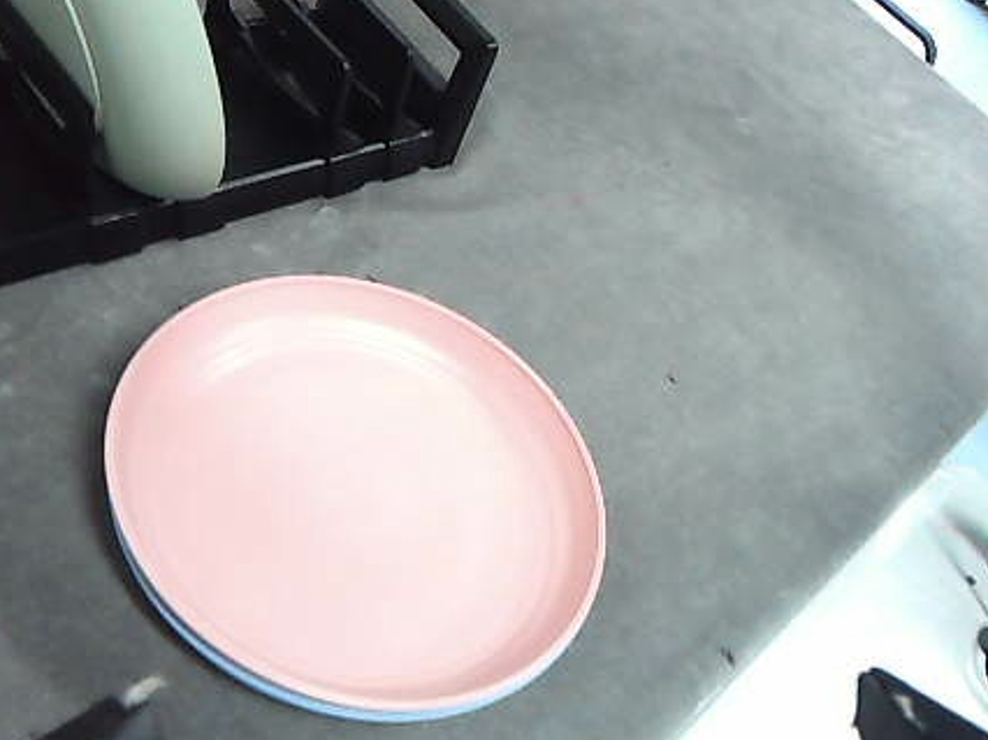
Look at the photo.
The pink plate at x=358, y=497 is approximately 199 millimeters in width.
The z-distance from the camera to the pink plate at x=358, y=497 is 439 millimeters.
